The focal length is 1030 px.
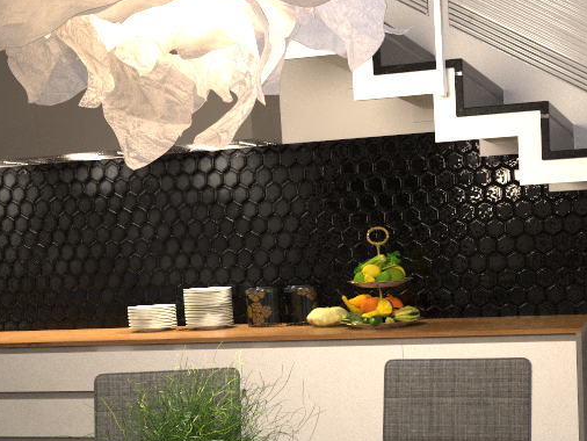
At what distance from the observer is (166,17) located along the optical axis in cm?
205

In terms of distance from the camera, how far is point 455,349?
155 inches

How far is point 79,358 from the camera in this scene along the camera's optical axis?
4539 mm

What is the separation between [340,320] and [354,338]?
36 centimetres

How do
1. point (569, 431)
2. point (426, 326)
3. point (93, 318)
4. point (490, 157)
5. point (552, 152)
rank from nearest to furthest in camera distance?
point (552, 152), point (569, 431), point (426, 326), point (490, 157), point (93, 318)

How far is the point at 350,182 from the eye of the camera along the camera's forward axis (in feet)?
15.5

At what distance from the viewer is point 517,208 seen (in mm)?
4453

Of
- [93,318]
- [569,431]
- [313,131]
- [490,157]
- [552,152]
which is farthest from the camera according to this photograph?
[93,318]

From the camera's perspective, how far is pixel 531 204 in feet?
14.5

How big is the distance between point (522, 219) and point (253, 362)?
1.32 metres

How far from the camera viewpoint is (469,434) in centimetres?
279

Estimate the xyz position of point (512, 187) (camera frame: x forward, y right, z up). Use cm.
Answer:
(446, 95, 15)

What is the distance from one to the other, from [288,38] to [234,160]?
241cm

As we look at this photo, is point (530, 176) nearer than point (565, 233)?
Yes

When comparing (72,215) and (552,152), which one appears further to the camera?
(72,215)

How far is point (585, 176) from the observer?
3503mm

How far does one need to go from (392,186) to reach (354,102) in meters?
0.42

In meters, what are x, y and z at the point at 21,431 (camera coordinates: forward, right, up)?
(4.65, -1.22, -0.95)

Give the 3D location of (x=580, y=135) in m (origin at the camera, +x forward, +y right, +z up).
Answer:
(4.38, 1.22, 0.37)

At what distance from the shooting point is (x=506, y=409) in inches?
108

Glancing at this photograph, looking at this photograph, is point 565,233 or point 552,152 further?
point 565,233

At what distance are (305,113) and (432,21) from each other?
27.5 inches

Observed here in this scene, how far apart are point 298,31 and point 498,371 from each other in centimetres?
105
